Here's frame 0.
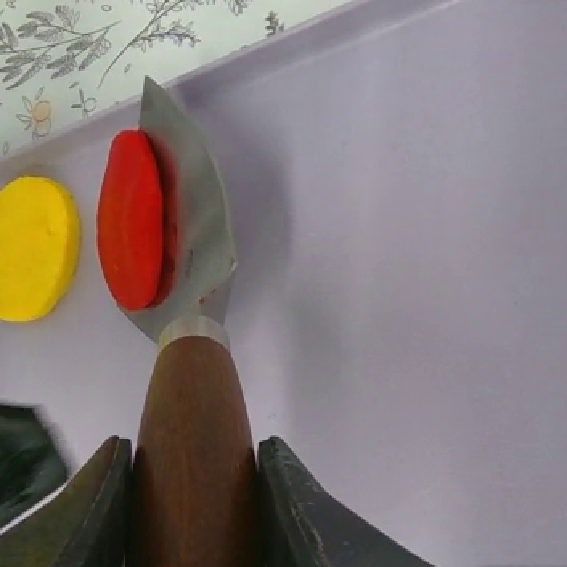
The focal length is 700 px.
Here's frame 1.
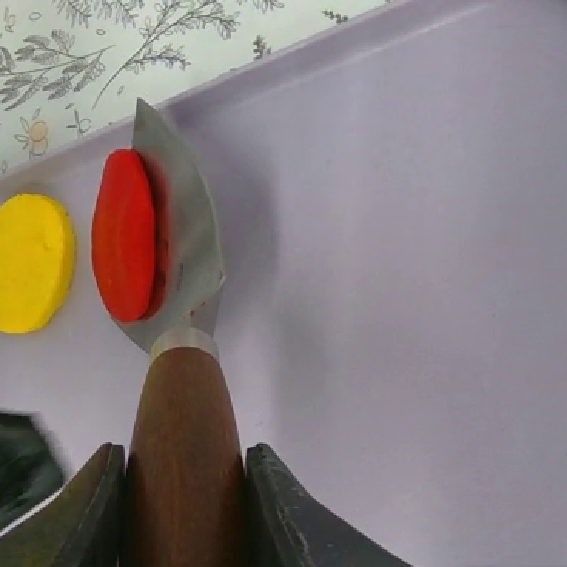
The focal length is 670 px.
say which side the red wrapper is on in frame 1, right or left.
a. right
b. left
b
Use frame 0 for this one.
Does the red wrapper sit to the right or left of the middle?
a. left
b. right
a
